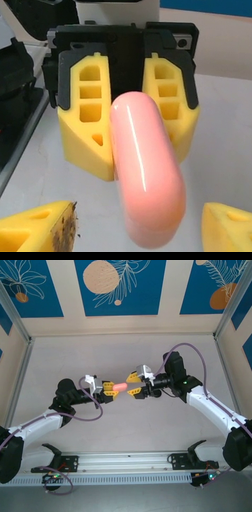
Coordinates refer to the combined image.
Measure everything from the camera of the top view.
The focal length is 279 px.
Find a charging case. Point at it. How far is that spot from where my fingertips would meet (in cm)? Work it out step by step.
Where the fingertips would meet: at (138, 214), depth ≈ 9.4 cm
Charging case: at (147, 172), depth ≈ 9.4 cm
Ahead = object depth − fingertip depth = 9.4 − 9.4 = 0.0 cm
Right of the fingertips ≈ 0.3 cm
Down from the fingertips ≈ -1.4 cm
Total distance = √(ahead² + right² + down²) = √(0.0² + 0.3² + (-1.4)²) = 1.4 cm
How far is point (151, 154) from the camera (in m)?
0.099
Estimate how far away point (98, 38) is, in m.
0.167
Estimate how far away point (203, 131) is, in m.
0.525
